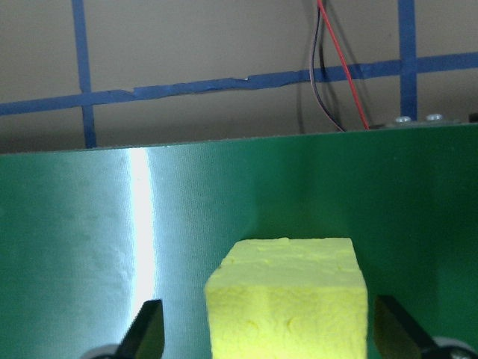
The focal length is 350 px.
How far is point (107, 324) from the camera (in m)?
0.209
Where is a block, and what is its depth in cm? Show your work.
Location: (286, 298)
Endpoints: (206, 298), (367, 298)
Apparent size = 367 - 206 = 161 px
Real size ≈ 6.0 cm
Distance = focal length · real size / apparent size = 350 · 6.0 / 161 = 13.0 cm
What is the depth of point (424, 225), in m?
0.168
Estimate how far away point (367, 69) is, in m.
0.229
